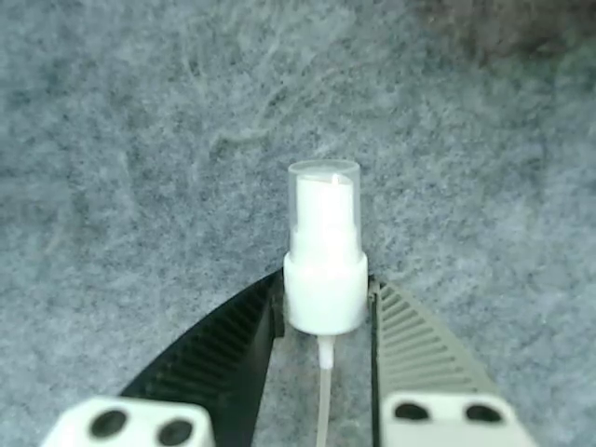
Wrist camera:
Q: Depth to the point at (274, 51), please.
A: 9.4 cm.
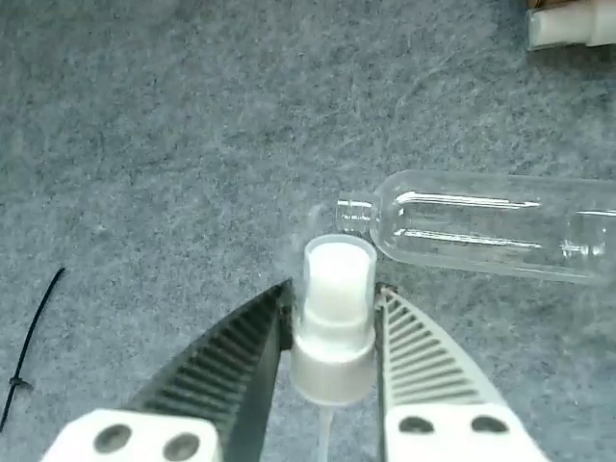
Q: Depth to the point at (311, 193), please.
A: 22.5 cm.
